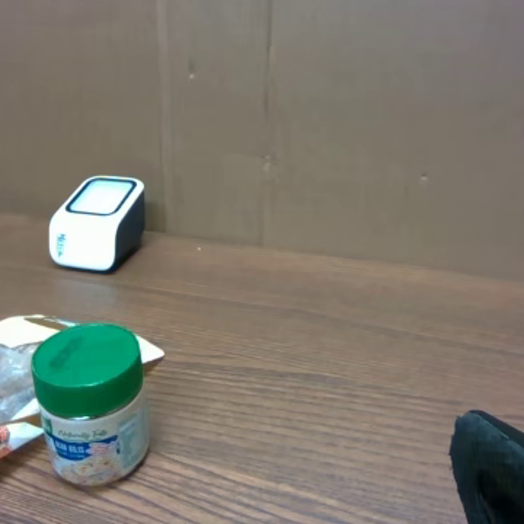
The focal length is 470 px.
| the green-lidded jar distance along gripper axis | 14.7 cm |
